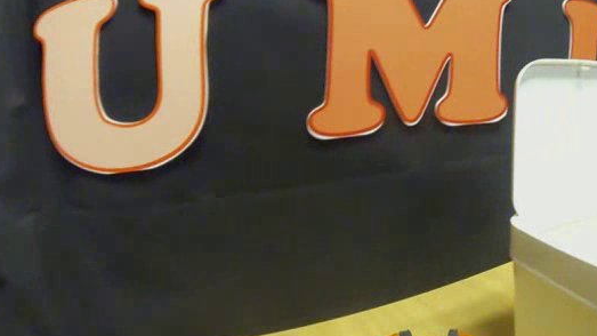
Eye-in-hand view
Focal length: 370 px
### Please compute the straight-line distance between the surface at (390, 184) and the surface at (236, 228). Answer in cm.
25.3 cm

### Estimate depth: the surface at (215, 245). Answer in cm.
53.6 cm

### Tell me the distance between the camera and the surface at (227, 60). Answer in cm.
47.1 cm

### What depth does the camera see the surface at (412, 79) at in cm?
52.4 cm

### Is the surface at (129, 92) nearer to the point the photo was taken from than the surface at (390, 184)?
yes

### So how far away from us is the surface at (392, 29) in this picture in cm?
49.7 cm

